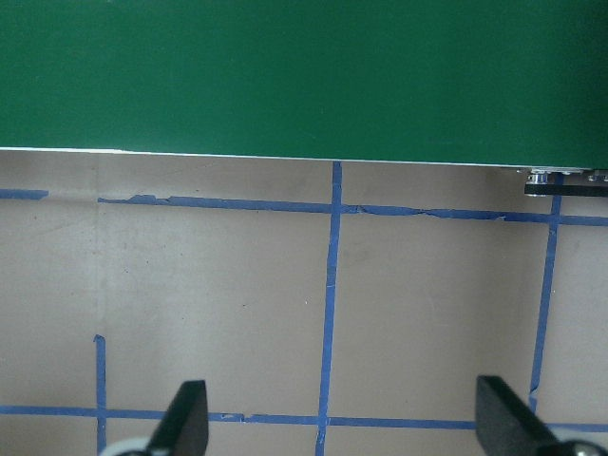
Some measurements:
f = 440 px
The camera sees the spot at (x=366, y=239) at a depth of 46.8 cm.
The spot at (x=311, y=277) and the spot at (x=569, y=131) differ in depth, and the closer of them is the spot at (x=569, y=131).
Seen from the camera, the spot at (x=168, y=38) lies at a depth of 37.1 cm.
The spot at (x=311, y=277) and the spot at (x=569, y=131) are 28.0 cm apart.
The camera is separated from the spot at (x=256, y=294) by 47.2 cm.
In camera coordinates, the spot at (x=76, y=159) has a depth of 45.0 cm.
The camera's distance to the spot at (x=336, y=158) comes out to 38.4 cm.
